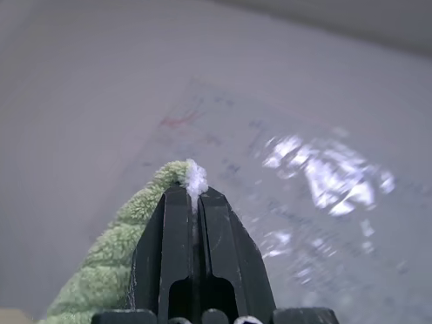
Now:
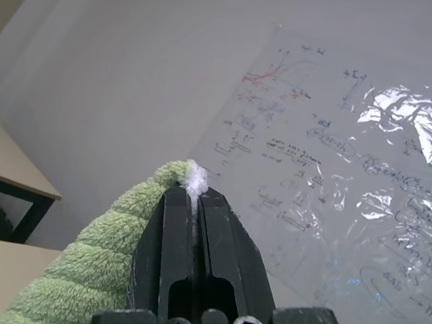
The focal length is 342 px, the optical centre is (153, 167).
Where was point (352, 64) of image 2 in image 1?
[256, 115]
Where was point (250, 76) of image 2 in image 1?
[168, 120]
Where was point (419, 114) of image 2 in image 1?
[309, 163]
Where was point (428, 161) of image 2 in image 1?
[316, 205]
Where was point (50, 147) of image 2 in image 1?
out of view
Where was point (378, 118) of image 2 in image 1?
[277, 165]
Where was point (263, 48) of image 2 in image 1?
[180, 95]
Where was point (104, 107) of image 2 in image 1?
[21, 142]
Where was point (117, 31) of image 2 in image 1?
[38, 67]
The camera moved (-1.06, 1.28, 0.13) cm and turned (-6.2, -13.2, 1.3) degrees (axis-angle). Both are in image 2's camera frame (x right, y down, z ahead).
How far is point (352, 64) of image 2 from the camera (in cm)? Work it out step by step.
Same point in image 1: (256, 115)
Lens distortion: small
With the camera's turn undone = (256, 115) rotated by (6.2, 13.2, -1.3) degrees = (352, 65)
Disparity in y = 65 - 64 = 1 px, too small to triangulate
Depth: about 127.1 cm
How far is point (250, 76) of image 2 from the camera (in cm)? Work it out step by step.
Same point in image 1: (168, 120)
Lens distortion: small
With the camera's turn undone = (168, 120) rotated by (6.2, 13.2, -1.3) degrees = (249, 78)
Disparity in y = 78 - 76 = 2 px, too small to triangulate
Depth: about 146.0 cm
